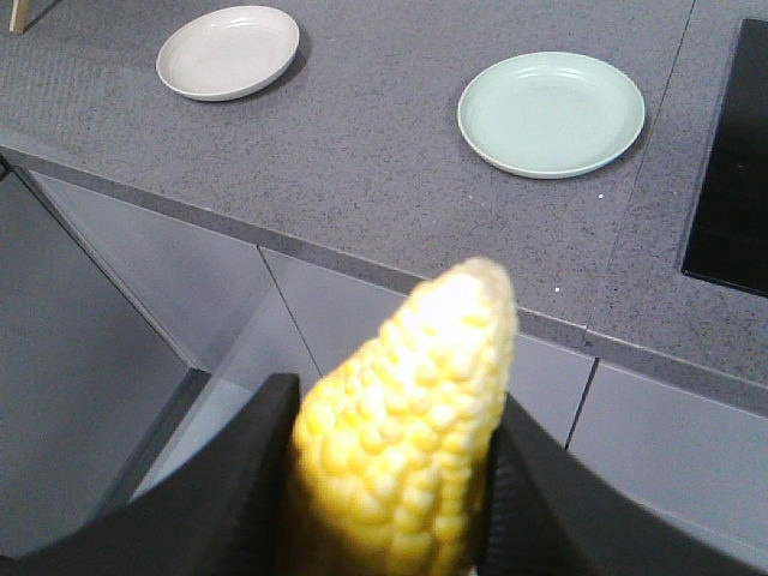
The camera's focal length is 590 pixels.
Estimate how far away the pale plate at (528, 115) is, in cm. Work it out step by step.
True size ≈ 19.3 cm
Edges: (459, 115), (643, 115)
Size in pixels = 643 - 459 = 184 px
Distance = focal length × true size / size in pixels = 590 × 19.3 / 184 = 61.9 cm
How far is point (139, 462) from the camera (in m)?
1.33
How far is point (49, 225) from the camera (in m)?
0.95
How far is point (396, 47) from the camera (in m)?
0.80
